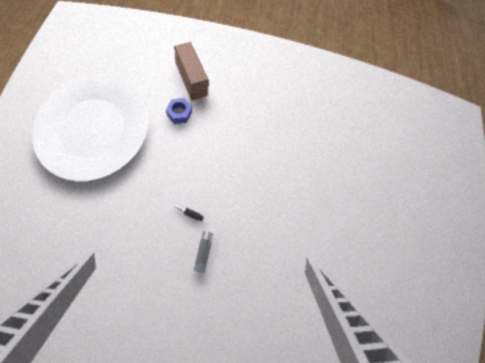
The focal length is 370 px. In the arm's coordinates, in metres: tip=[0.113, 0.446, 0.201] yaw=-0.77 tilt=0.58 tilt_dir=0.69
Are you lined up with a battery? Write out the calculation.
Battery: pixel (203, 252)
Spot straight below the gripper: (195, 295)
Error right in the image ≈ 0.008 m
Error up in the image ≈ 0.051 m
Image right, in the arm's axes = (cos(yaw), sin(yaw)) = (cos(-0.77), sin(-0.77)) = (0.718, -0.696)
Image up, in the arm's axes = (-sin(yaw), cos(yaw)) = (0.696, 0.718)
Move = error right * image right + error up * image up = 0.008 * (0.718, -0.696) + 0.051 * (0.696, 0.718) = (0.041, 0.031) m
Goal = tip + move = (0.113, 0.446) + (0.041, 0.031) = (0.154, 0.477) m
Distance to move = sqrt(0.041^2 + 0.031^2) = 0.051 m
Lined up (within 0.02 m)? 0.051 >= 0.02, so no
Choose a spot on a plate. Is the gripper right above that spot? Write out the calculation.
Plate: pixel (90, 127)
Spot straight below the gripper: (195, 295)
Error right in the image ≈ -0.157 m
Error up in the image ≈ 0.221 m
Image right, in the arm's axes = (cos(yaw), sin(yaw)) = (cos(-0.77), sin(-0.77)) = (0.718, -0.696)
Image up, in the arm's axes = (-sin(yaw), cos(yaw)) = (0.696, 0.718)
Move = error right * image right + error up * image up = -0.157 * (0.718, -0.696) + 0.221 * (0.696, 0.718) = (0.041, 0.268) m
Goal = tip + move = (0.113, 0.446) + (0.041, 0.268) = (0.154, 0.714) m
Distance to move = sqrt(0.041^2 + 0.268^2) = 0.271 m
Lined up (within 0.02 m)? 0.271 >= 0.02, so no
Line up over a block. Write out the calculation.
Block: pixel (191, 70)
Spot straight below the gripper: (195, 295)
Error right in the image ≈ -0.016 m
Error up in the image ≈ 0.294 m
Image right, in the arm's axes = (cos(yaw), sin(yaw)) = (cos(-0.77), sin(-0.77)) = (0.718, -0.696)
Image up, in the arm's axes = (-sin(yaw), cos(yaw)) = (0.696, 0.718)
Move = error right * image right + error up * image up = -0.016 * (0.718, -0.696) + 0.294 * (0.696, 0.718) = (0.193, 0.222) m
Goal = tip + move = (0.113, 0.446) + (0.193, 0.222) = (0.306, 0.668) m
Distance to move = sqrt(0.193^2 + 0.222^2) = 0.294 m
Lined up before moving (within 0.02 m)? 0.294 >= 0.02, so no
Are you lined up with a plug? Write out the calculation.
Plug: pixel (191, 213)
Spot straight below the gripper: (195, 295)
Error right in the image ≈ -0.008 m
Error up in the image ≈ 0.099 m
Image right, in the arm's axes = (cos(yaw), sin(yaw)) = (cos(-0.77), sin(-0.77)) = (0.718, -0.696)
Image up, in the arm's axes = (-sin(yaw), cos(yaw)) = (0.696, 0.718)
Move = error right * image right + error up * image up = -0.008 * (0.718, -0.696) + 0.099 * (0.696, 0.718) = (0.063, 0.077) m
Goal = tip + move = (0.113, 0.446) + (0.063, 0.077) = (0.176, 0.523) m
Distance to move = sqrt(0.063^2 + 0.077^2) = 0.099 m
Lined up (within 0.02 m)? 0.099 >= 0.02, so no
